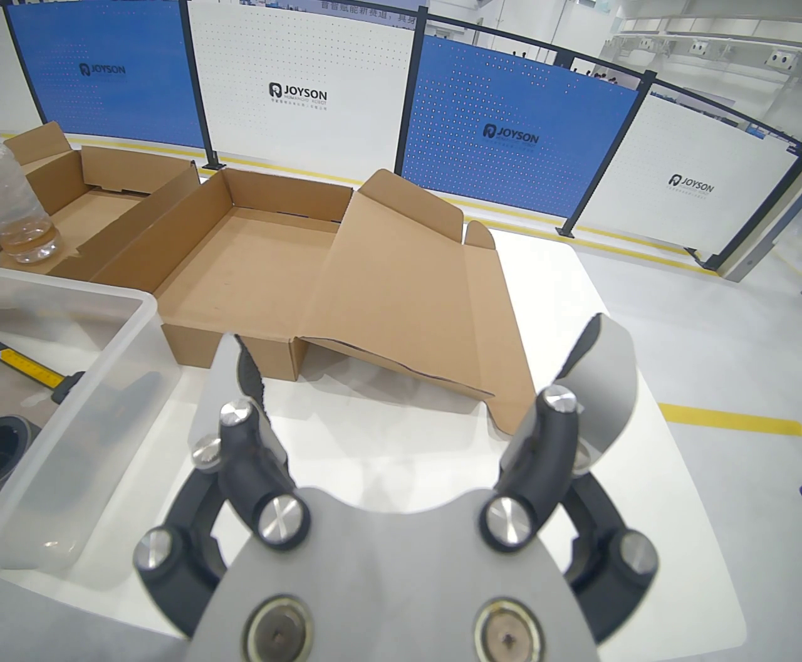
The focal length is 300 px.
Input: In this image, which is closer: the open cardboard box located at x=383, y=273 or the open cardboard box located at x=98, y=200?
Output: the open cardboard box located at x=383, y=273
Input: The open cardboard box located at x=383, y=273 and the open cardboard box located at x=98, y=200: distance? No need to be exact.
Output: 20 inches
